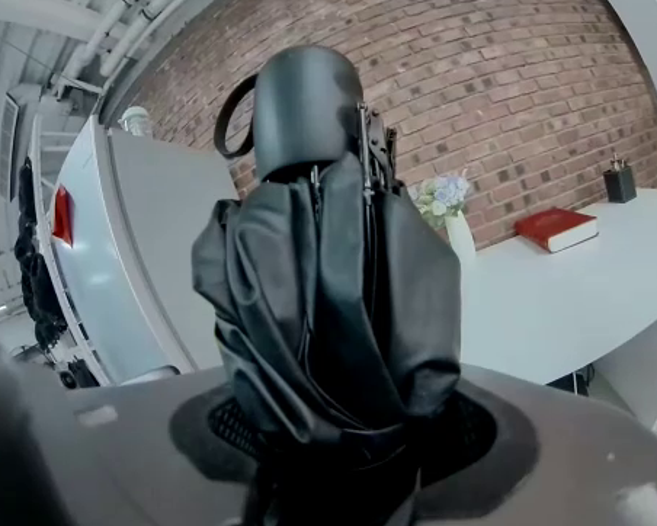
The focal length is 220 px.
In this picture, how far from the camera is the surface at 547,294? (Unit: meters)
Roughly 0.339 meters.
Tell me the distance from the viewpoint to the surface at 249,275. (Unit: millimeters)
Somewhere near 66 millimeters.
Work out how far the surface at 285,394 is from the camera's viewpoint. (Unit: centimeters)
Roughly 6.5 centimeters from the viewpoint.
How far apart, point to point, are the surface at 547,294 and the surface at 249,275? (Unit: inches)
approx 22.3 inches
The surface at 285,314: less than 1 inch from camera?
no
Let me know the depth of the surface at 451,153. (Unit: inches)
The surface at 451,153 sits about 26.6 inches away.
